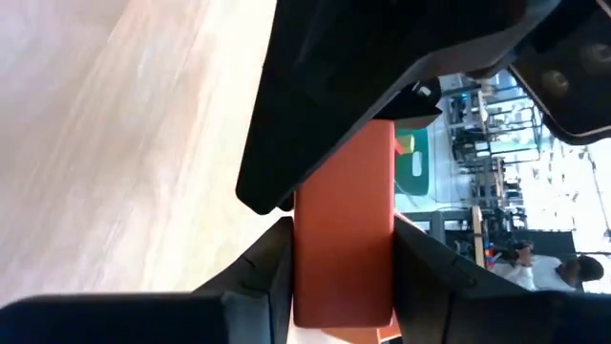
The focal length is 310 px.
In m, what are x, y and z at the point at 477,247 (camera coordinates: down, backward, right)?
(0.549, -2.294, 1.270)

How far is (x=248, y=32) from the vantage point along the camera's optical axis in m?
0.28

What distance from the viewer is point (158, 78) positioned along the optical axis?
0.20m

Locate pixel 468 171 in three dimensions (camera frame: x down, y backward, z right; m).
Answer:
(-0.036, -4.134, 2.157)

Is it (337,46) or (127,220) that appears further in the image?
(127,220)

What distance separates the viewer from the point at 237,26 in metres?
0.27

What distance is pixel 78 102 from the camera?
0.532 ft

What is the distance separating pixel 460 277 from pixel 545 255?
345.3 centimetres

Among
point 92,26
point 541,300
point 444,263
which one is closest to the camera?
point 541,300

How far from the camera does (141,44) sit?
19.4 centimetres

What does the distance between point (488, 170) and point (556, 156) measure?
2.367 feet

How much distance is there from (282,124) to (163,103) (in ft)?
0.51

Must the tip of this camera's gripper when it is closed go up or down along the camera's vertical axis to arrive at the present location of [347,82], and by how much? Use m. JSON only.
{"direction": "up", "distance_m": 0.040}

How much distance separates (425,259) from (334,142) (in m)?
0.04

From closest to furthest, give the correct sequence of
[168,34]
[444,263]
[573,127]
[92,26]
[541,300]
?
[541,300]
[444,263]
[573,127]
[92,26]
[168,34]

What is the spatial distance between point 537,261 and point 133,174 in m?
3.22

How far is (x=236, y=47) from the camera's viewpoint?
0.27 meters

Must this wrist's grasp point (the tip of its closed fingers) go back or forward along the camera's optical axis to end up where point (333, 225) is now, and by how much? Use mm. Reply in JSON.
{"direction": "back", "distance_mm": 23}

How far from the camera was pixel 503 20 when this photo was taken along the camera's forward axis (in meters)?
0.06

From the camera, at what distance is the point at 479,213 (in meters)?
2.38

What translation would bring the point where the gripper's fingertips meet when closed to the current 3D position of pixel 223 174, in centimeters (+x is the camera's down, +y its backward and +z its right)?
(-1.8, -13.4, -7.6)

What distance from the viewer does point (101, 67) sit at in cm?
17.3

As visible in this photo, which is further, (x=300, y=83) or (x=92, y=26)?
(x=92, y=26)

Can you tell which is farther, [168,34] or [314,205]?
[168,34]

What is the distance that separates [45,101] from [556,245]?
11.813 feet

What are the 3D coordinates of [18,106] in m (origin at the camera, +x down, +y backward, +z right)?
(-0.031, -0.142, -0.133)

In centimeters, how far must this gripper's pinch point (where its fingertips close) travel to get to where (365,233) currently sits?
2.3
